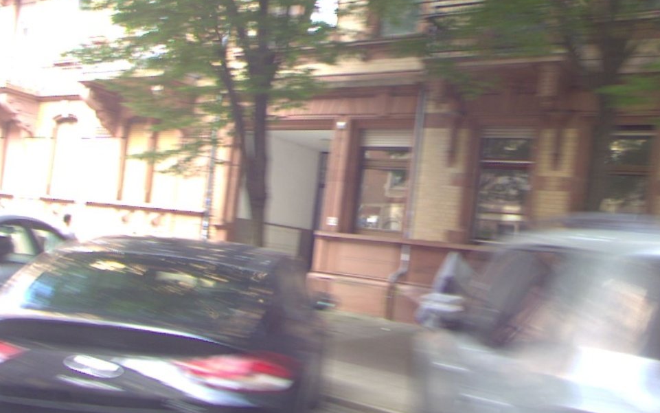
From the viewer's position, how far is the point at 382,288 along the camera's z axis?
12.9 metres

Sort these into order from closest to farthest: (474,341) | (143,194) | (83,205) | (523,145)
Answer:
1. (474,341)
2. (523,145)
3. (143,194)
4. (83,205)

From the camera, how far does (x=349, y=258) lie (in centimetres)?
1365

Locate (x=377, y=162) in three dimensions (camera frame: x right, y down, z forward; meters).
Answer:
(0.99, -0.85, 13.94)

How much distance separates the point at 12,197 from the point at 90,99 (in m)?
5.66

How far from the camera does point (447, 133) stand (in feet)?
41.2

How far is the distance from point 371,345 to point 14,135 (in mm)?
16712

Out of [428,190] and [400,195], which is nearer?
[428,190]

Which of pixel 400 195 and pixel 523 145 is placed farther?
pixel 400 195

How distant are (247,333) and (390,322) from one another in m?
9.41

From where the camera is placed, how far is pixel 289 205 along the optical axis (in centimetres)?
1764

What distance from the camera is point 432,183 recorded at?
12599 mm

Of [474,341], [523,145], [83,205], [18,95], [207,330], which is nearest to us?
[207,330]

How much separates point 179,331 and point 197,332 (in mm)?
74

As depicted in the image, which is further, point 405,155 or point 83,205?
point 83,205

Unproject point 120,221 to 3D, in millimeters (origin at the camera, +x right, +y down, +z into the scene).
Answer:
(-5354, 413, 18063)

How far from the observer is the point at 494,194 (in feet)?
57.7

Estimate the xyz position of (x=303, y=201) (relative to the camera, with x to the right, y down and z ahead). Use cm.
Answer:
(-67, -12, 1803)

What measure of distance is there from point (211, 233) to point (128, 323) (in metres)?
13.5

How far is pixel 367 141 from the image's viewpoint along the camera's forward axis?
46.3ft

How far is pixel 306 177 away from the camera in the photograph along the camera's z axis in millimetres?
18094

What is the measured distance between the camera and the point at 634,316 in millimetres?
1637

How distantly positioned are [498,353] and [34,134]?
2091 centimetres
